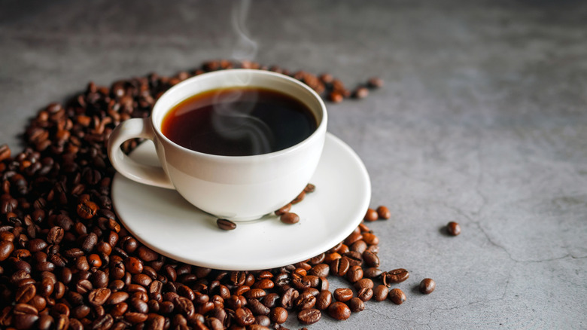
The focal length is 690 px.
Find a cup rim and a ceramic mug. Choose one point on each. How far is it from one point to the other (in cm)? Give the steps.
Cup rim: pixel (246, 157), depth ≈ 33.5 cm
Ceramic mug: pixel (219, 171), depth ≈ 34.0 cm
Difference across the image ≈ 1.5 cm
Depth difference = 34.0 − 33.5 = 0.5 cm
Straight-line distance = √(difference across the image² + depth difference²) = √(1.5² + 0.5²) = 1.6 cm
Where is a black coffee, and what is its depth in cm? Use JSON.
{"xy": [239, 122], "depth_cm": 38.8}
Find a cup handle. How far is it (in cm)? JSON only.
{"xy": [130, 163], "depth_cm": 37.8}
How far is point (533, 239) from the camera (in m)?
0.415
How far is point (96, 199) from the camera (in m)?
0.395
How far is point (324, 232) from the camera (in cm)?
36.4
